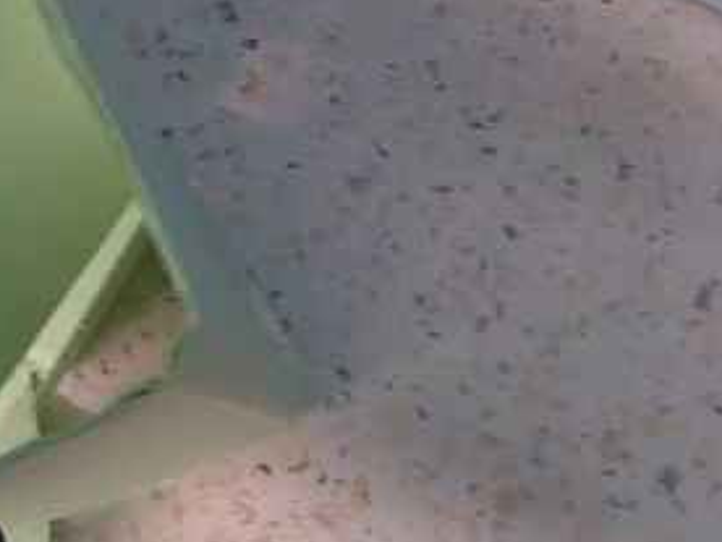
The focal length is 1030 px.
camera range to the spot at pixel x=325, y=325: 6.9in
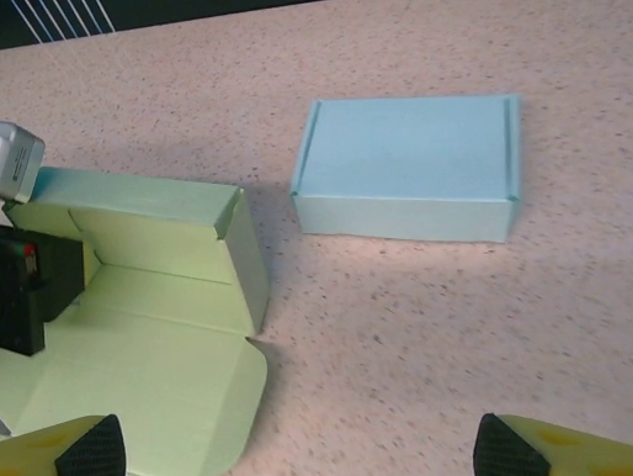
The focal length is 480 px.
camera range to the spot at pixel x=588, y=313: 12.0in
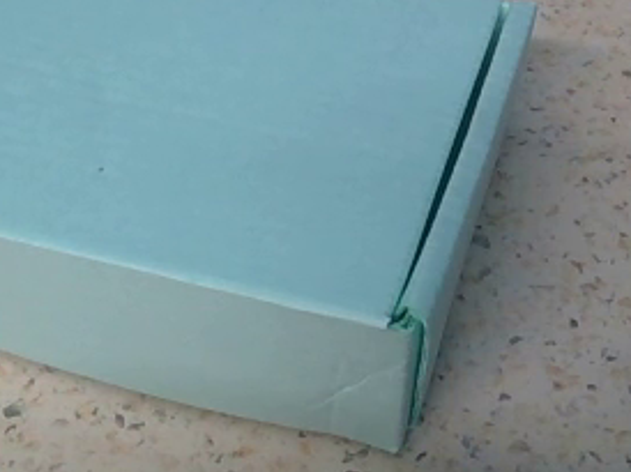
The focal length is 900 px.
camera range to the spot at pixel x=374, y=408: 7.1in
